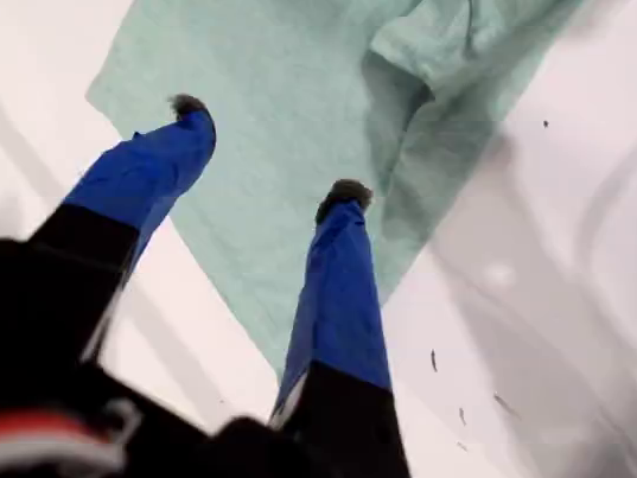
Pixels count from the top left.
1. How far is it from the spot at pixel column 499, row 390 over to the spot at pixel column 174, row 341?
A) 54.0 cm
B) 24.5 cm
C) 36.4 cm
B
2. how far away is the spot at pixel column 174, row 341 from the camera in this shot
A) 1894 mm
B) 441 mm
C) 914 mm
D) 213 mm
B
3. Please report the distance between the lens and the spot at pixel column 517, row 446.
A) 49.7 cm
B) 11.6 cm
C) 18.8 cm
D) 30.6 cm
D
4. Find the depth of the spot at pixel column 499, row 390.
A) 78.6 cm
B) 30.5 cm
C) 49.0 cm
B
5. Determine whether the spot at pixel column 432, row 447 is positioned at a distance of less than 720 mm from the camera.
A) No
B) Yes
B
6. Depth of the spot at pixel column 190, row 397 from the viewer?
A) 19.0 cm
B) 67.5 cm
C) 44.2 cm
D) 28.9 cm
C
